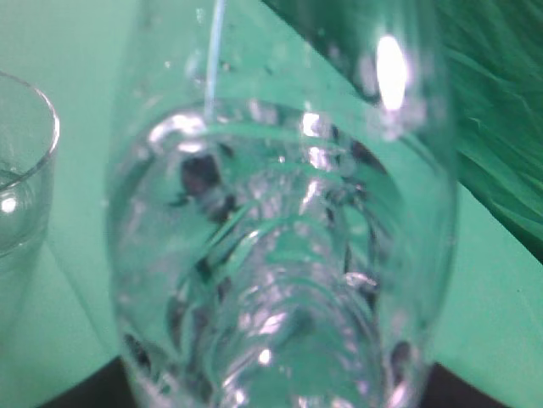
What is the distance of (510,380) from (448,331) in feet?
0.171

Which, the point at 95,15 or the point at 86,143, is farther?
the point at 95,15

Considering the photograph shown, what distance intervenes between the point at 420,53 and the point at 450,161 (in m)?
0.112

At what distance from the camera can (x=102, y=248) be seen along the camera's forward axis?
256 millimetres

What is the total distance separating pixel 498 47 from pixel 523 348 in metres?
0.264

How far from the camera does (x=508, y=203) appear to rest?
423 mm

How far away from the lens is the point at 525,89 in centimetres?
38.7

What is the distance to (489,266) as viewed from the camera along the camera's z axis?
0.362 m

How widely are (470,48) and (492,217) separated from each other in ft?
0.541

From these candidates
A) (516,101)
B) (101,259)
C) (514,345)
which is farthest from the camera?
(516,101)

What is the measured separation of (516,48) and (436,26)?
78 millimetres

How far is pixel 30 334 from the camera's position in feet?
0.707

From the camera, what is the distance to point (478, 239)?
0.380 metres

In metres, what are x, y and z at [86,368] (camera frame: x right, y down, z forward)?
(-0.095, 0.091, 0.214)

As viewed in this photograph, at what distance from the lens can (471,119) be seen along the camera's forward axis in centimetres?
42.8

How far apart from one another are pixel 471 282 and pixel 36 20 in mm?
433

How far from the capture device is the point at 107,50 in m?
0.375

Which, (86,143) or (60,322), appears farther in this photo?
(86,143)

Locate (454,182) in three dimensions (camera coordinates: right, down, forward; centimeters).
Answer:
(17.7, -0.7, 40.9)

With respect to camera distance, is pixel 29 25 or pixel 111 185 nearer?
pixel 111 185

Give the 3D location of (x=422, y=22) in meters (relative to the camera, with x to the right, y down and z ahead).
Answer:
(0.149, -0.167, 0.421)

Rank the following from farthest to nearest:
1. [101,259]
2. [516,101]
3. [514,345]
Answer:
[516,101] → [514,345] → [101,259]

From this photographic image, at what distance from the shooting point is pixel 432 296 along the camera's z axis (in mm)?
319
